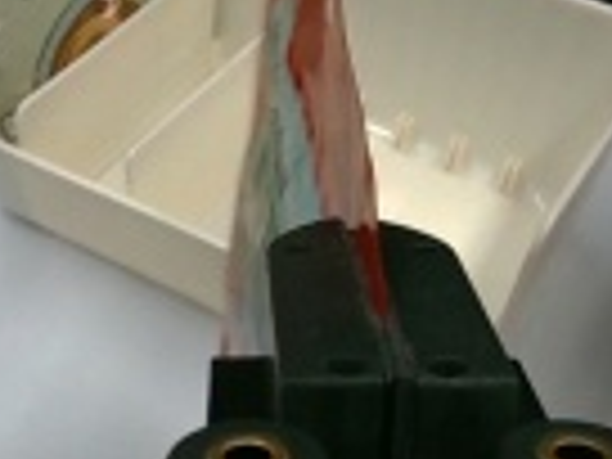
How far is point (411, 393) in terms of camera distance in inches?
3.44

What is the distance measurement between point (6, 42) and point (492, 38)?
0.602ft

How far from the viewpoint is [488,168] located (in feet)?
1.392

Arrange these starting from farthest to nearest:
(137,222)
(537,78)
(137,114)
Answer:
1. (137,114)
2. (537,78)
3. (137,222)

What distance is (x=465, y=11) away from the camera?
38.8 cm

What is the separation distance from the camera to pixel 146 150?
13.68 inches

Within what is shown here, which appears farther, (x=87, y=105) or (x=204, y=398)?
(x=87, y=105)

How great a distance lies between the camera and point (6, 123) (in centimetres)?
37.4

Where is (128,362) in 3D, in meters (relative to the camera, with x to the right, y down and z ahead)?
(-0.066, 0.049, 0.357)

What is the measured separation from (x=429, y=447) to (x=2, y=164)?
0.310m

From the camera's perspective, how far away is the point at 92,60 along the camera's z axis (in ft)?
1.246

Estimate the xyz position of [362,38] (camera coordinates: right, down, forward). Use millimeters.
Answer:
(23, -78, 419)

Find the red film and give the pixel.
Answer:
(303, 60)

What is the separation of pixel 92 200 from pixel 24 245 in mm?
60

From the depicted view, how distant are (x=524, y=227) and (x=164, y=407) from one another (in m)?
0.166

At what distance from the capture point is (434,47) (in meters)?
0.404

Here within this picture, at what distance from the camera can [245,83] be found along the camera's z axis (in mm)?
389

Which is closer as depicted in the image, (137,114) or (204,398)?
(204,398)
